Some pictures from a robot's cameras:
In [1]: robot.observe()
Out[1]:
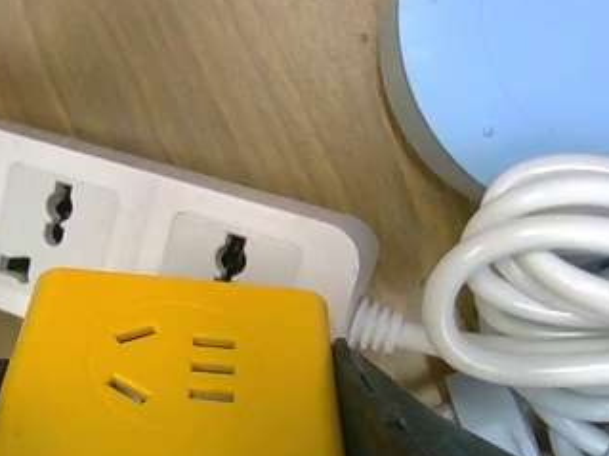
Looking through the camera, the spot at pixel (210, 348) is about 134 millimeters away.
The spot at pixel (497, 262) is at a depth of 170 millimeters.
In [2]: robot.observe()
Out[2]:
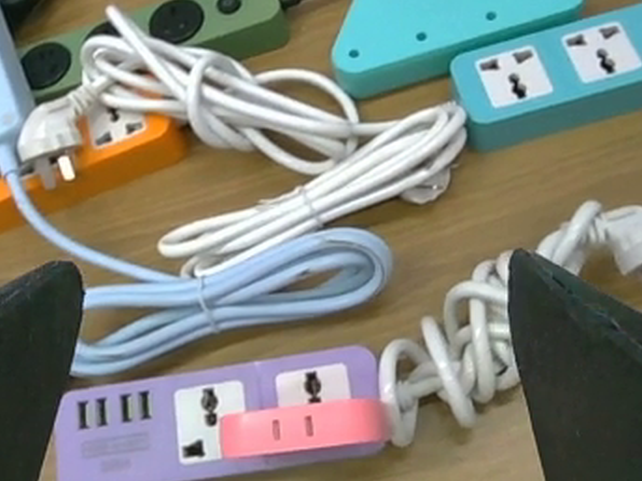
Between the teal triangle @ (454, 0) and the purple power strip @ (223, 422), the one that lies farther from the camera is the teal triangle.
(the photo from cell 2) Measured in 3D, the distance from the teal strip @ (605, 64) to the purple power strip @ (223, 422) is 273 millimeters.
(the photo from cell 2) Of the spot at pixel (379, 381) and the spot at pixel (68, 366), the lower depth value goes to the spot at pixel (68, 366).
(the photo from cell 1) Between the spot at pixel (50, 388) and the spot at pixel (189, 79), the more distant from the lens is the spot at pixel (189, 79).
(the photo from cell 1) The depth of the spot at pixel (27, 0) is 232 millimeters.
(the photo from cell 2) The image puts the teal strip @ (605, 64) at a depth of 393 millimeters.
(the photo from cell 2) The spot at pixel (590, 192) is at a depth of 397 millimeters.
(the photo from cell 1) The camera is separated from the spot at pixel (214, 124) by 234 millimeters.
